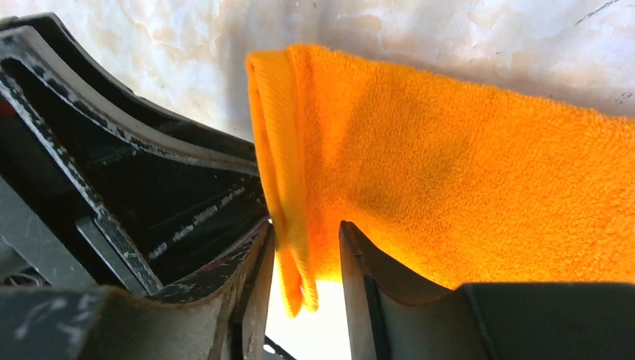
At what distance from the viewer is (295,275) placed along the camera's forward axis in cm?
15.0

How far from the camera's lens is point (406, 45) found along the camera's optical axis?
138 millimetres

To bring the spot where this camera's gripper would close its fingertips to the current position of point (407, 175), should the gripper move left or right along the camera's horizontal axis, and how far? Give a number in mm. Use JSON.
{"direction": "right", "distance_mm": 43}

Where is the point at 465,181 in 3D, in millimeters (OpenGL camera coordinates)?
(60, 0, -131)

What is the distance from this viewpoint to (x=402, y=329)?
5.4 centimetres

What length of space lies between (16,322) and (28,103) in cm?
7.1

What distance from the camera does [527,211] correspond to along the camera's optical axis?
0.13 m

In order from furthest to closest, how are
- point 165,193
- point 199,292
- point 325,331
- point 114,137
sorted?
point 325,331 → point 165,193 → point 114,137 → point 199,292

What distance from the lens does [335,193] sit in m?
0.16

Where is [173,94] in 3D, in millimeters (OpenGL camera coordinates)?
(-96, 58, -213)

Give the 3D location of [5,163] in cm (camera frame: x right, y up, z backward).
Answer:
(-8.3, 0.5, -8.6)

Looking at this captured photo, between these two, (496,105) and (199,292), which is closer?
(199,292)

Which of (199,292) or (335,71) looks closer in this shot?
(199,292)

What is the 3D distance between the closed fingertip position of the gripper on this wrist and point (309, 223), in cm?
1.6

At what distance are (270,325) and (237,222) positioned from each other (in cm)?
15.9

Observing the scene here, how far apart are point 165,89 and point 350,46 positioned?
133 mm

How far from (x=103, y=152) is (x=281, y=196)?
0.07 meters

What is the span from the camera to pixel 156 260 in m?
0.12

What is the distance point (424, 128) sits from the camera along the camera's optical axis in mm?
131

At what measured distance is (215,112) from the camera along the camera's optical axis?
202 millimetres

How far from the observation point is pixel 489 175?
0.417 feet

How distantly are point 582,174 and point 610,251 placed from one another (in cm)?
3.1

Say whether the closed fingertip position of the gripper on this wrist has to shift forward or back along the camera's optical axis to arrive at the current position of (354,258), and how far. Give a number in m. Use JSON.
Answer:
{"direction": "back", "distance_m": 0.048}

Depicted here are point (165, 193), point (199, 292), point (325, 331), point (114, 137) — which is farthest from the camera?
point (325, 331)

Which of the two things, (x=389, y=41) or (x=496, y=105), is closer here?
(x=496, y=105)

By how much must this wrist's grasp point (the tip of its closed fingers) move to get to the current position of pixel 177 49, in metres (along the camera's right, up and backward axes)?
(-0.082, 0.101, -0.048)

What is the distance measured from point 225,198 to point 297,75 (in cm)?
6.0
